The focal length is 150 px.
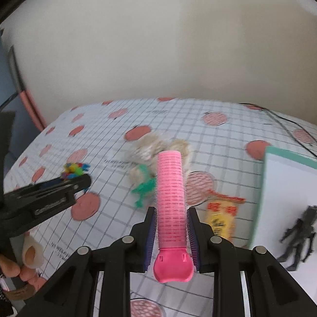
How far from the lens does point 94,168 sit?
32.0cm

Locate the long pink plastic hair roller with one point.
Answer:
(171, 195)

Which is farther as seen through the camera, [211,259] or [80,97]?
[80,97]

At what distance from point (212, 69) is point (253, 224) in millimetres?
483

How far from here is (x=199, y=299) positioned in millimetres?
112

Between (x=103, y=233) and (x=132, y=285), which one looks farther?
(x=103, y=233)

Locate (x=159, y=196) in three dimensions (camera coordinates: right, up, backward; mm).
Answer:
(1, -30, -115)

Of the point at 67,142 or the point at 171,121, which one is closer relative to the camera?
the point at 171,121

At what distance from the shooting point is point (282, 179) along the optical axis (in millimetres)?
192

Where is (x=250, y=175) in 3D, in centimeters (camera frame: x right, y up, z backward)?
(15.5, -2.7, -22.0)

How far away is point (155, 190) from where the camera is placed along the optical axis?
219mm

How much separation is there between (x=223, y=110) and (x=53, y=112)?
1357 mm

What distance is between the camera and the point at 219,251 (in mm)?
61

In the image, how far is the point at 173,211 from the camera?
0.107m

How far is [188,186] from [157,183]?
12.5 centimetres

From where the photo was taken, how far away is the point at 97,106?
24.98 inches

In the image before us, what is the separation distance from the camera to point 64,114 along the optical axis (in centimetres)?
75.0

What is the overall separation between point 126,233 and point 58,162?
1.090 ft
